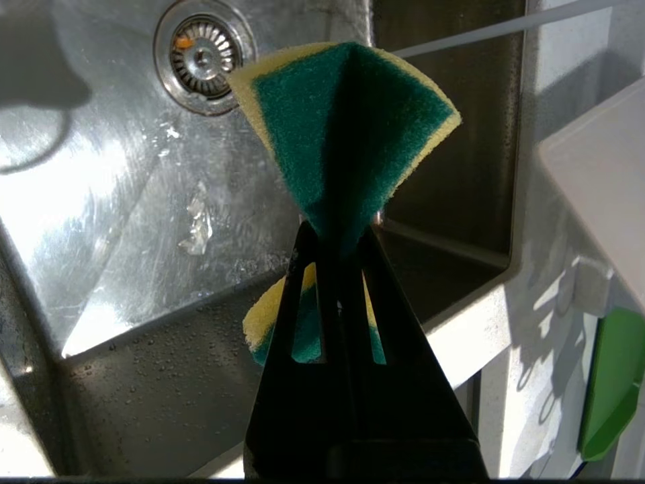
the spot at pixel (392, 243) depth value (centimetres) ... 62.2
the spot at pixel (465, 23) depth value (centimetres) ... 49.1
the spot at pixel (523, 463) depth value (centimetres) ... 68.3
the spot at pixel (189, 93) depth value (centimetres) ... 45.1
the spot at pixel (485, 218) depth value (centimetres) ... 54.8
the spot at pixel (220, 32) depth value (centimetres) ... 46.0
